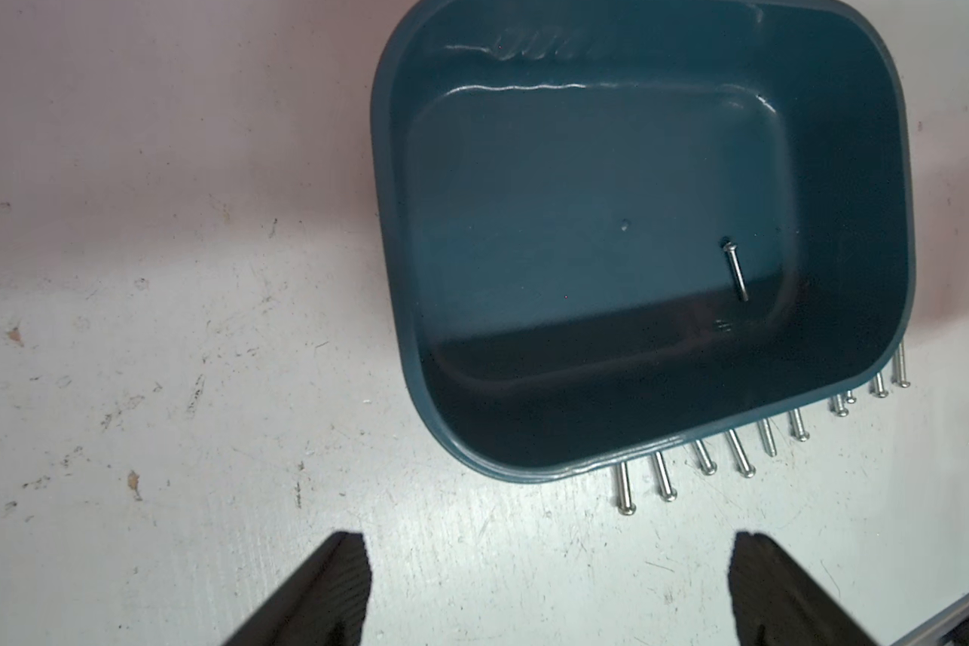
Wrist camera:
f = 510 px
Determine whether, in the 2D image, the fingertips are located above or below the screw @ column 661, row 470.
below

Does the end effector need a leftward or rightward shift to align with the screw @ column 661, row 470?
right

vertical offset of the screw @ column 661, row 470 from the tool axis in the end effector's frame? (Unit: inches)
4.6 down

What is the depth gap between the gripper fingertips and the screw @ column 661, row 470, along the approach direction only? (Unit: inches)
5.2

